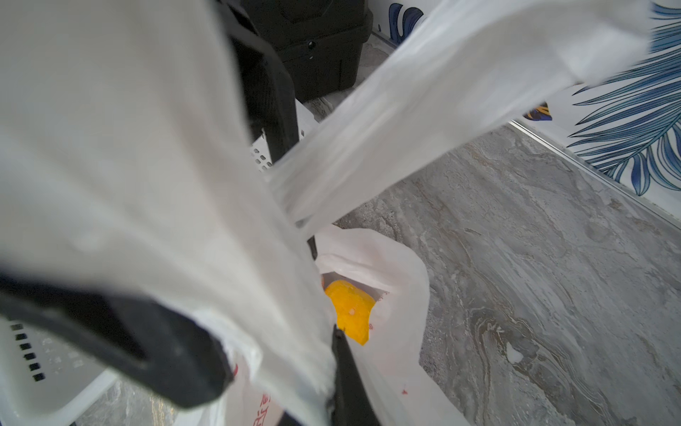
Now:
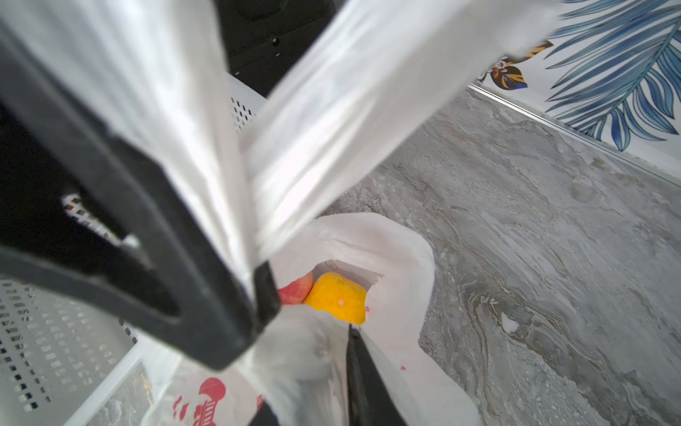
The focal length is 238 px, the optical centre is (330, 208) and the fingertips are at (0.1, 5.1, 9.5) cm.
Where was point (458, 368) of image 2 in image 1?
[459, 392]
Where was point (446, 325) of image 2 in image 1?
[450, 347]
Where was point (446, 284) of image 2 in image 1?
[454, 306]
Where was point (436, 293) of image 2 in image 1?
[444, 314]
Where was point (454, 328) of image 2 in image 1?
[458, 352]
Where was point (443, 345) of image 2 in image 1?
[446, 367]
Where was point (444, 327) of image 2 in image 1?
[449, 349]
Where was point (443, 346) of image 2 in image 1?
[446, 368]
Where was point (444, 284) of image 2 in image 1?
[453, 306]
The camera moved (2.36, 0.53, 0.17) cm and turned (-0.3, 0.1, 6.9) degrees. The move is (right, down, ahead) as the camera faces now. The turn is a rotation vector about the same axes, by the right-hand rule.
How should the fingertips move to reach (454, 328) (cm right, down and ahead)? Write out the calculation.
In image 1: (458, 352)
Lens distortion: small
Without the rotation = (458, 352) rotated by (0.3, -0.1, -6.9) degrees = (473, 334)
Shift in x = 473 − 454 = 19 px
Pixels from centre = 473 − 330 = 143 px
Depth = (focal length × move right − pixels from centre × move ahead) / shift = (238 × 2.36 − 143 × 0.17) / 19 = (561.68 − 24.31) / 19 = 537.37 / 19 = 28.3 cm
Right of the camera ≈ 14.8 cm
Down from the camera ≈ 13.3 cm
From the fingertips = (right, down, depth) − fingertips = (14.8, 13.3, 28.3) − (0.1, 5.1, 9.5) = (14.7, 8.2, 18.8) cm
If I closed now, would that point be between the fingertips? no
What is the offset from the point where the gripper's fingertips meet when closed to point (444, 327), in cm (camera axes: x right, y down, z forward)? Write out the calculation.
In image 1: (449, 349)
Lens distortion: small, but non-square pixels can throw off triangulation
Estimated depth ≈ 29.3 cm
Right of the camera ≈ 14.2 cm
Down from the camera ≈ 13.7 cm
From the fingertips = (right, down, depth) − fingertips = (14.2, 13.7, 29.3) − (0.1, 5.1, 9.5) = (14.1, 8.6, 19.8) cm
If I closed now, would that point be between the fingertips? no
